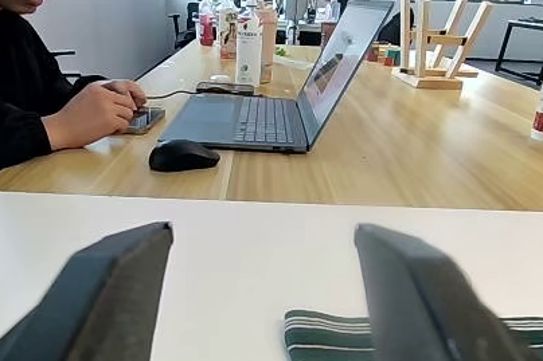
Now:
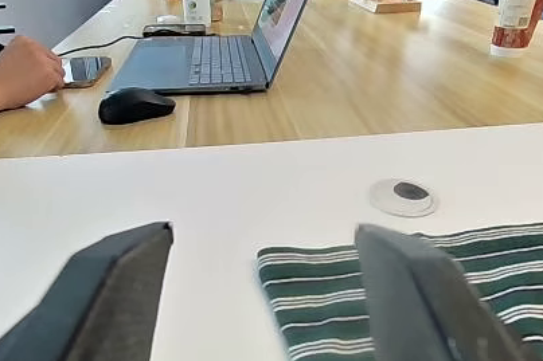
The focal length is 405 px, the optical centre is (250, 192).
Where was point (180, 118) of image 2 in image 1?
[223, 172]
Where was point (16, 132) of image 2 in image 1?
[73, 169]
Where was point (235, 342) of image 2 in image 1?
out of view
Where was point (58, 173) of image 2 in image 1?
[106, 213]
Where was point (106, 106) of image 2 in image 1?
[156, 154]
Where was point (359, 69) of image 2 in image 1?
[398, 141]
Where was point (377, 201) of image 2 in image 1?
hidden
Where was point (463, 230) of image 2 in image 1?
hidden
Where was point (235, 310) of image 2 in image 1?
out of view
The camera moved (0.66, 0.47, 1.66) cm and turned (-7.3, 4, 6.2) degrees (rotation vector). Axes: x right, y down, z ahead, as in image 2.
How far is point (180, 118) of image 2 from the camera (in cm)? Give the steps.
Same point in image 1: (223, 172)
Lens distortion: small
Without the rotation = (223, 172) rotated by (7.3, -4, -6.2) degrees = (189, 124)
Parallax in x = 189 - 180 = 9 px, too small to triangulate
Depth by eye ≈ 51.7 cm
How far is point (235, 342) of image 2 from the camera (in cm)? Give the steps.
Same point in image 1: out of view, so can't triangulate
Depth by eye ≈ 22.9 cm
